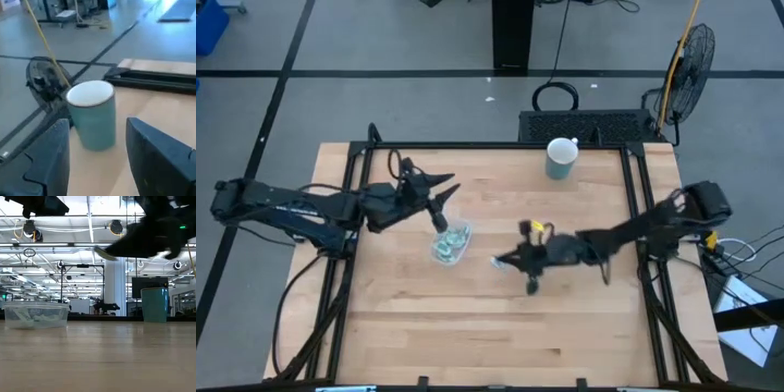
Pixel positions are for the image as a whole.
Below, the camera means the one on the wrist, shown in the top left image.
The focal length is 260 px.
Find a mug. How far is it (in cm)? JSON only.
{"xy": [92, 114], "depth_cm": 46.3}
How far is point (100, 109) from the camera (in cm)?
45.9
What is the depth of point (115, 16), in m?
4.567
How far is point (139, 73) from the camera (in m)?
0.733
